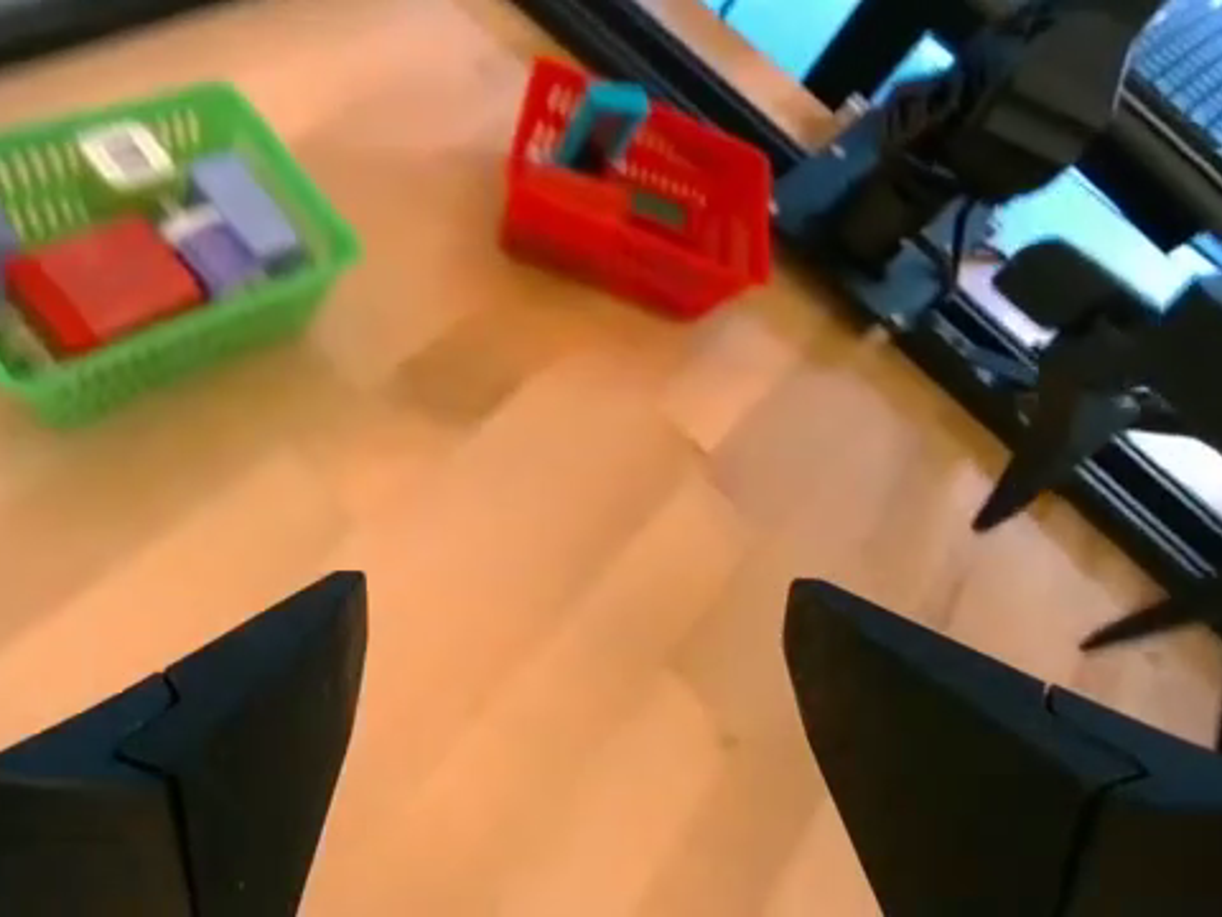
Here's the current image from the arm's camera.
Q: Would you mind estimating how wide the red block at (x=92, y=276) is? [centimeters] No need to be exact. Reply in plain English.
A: The real-world width of the red block at (x=92, y=276) is close to 6 centimeters.
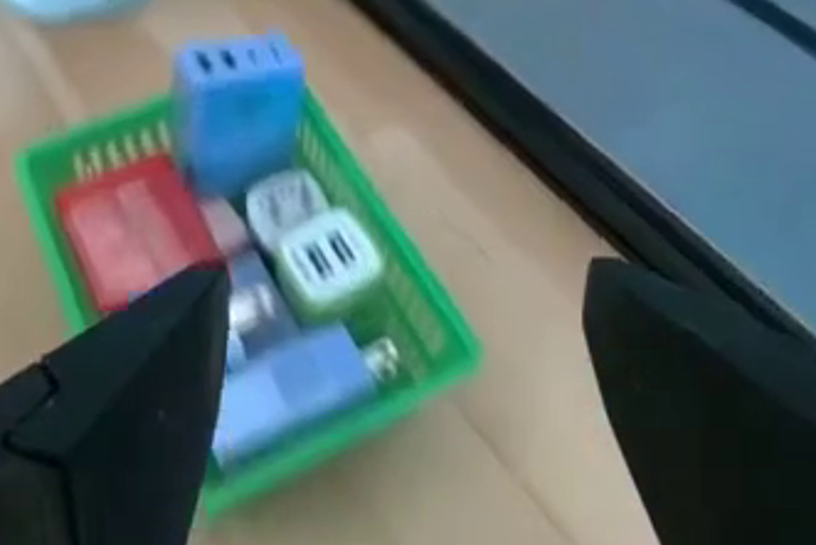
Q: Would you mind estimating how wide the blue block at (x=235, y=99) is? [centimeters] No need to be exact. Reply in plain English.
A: The real-world width of the blue block at (x=235, y=99) is close to 5 centimeters.
